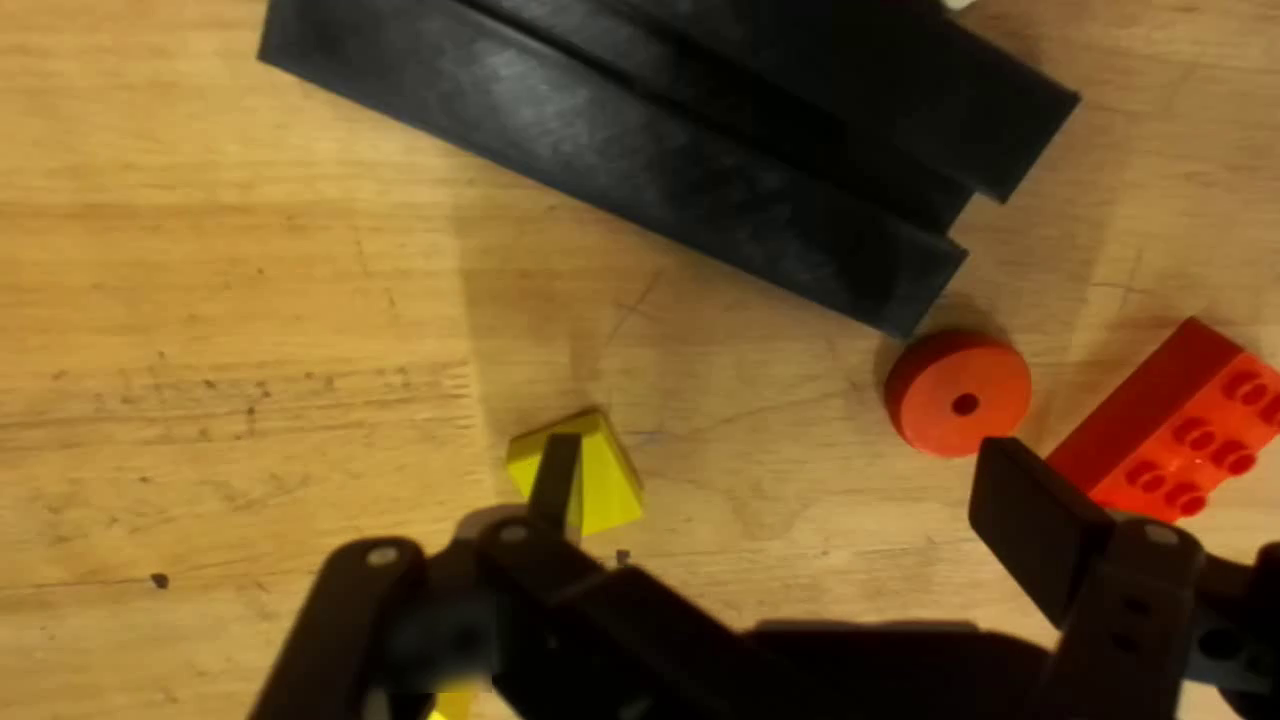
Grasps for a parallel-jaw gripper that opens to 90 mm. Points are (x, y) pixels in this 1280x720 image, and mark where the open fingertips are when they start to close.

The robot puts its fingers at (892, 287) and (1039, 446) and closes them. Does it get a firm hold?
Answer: No

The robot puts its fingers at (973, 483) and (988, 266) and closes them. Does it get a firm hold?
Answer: Yes

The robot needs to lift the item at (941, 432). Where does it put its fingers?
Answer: [[860, 447], [1049, 319]]

